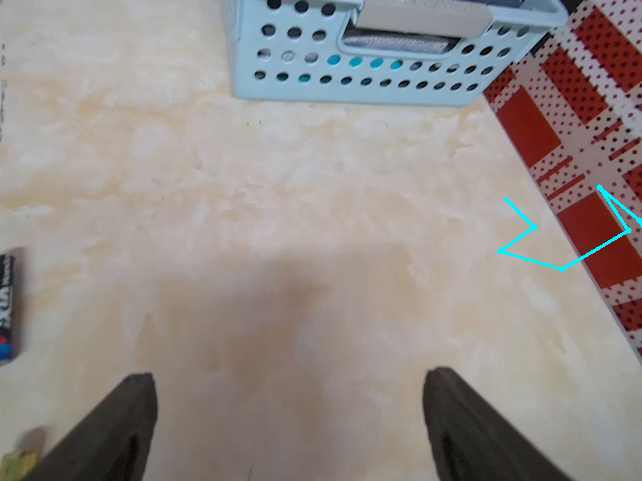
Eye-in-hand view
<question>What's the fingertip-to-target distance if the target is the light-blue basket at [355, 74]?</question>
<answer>7.6 in</answer>
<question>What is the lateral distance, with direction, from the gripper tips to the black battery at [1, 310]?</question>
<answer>left by 4.7 in</answer>
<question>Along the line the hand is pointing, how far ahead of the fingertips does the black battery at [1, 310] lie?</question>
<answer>1.8 in</answer>
